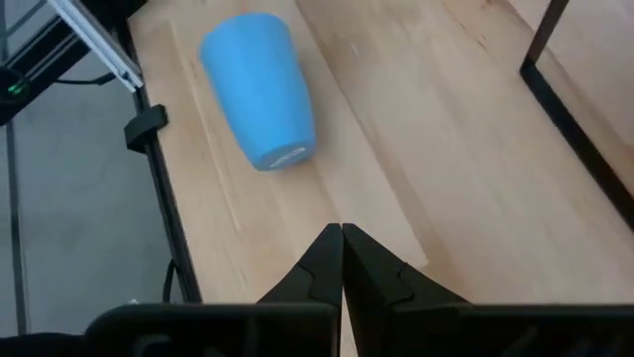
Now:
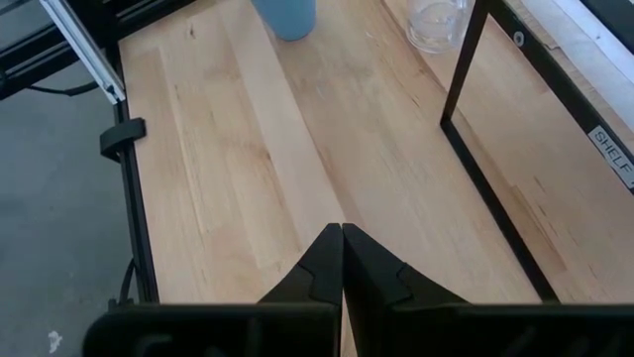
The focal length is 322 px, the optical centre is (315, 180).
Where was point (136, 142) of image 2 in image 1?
[159, 132]
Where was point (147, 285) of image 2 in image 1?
[188, 286]
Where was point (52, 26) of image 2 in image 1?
[57, 18]
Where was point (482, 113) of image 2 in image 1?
[584, 48]
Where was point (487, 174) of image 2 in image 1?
[594, 134]
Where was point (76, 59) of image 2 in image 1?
[88, 50]
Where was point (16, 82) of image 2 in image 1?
[37, 83]
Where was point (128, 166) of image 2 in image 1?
[155, 159]
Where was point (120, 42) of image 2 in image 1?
[129, 19]
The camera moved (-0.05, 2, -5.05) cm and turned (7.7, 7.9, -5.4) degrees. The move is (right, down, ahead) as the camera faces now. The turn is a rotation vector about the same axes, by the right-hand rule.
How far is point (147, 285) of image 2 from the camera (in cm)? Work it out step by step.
In image 1: (188, 286)
Lens distortion: small
With the camera's turn undone = (188, 286) rotated by (-7.7, -7.9, 5.4) degrees = (111, 330)
Shift in y = 330 - 285 = 45 px
Pixels from centre = 330 - 180 = 150 px
Depth = (focal length × move down - pixels from centre × move ahead) / shift = (322 × 2 - 150 × (-5.05)) / 45 = (644 - (-757.5)) / 45 = 1401.5 / 45 = 31.1 cm
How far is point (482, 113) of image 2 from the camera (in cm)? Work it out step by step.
In image 1: (584, 48)
Lens distortion: small
With the camera's turn undone = (584, 48) rotated by (-7.7, -7.9, 5.4) degrees = (516, 126)
Shift in x = 516 - 482 = 34 px
Pixels from centre = 516 - 315 = 201 px
Depth = (focal length × move right - pixels from centre × move ahead) / shift = (322 × (-0.05) - 201 × (-5.05)) / 34 = (-16.1 - (-1015.05)) / 34 = 998.95 / 34 = 29.4 cm
